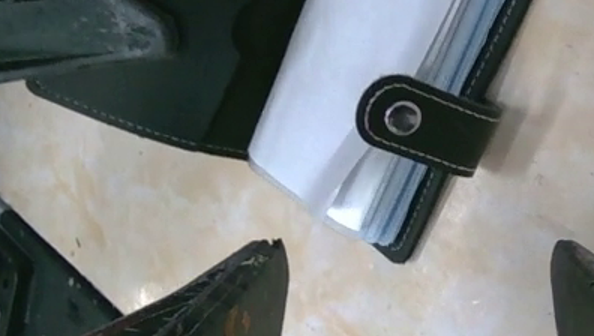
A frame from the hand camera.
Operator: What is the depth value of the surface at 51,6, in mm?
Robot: 208 mm
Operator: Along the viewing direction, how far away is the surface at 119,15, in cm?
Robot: 20.8 cm
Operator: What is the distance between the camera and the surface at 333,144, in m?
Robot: 0.212 m
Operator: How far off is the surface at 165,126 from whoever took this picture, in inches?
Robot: 9.1 in
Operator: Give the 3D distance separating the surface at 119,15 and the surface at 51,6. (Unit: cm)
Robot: 1.9 cm
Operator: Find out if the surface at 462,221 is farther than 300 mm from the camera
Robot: nope
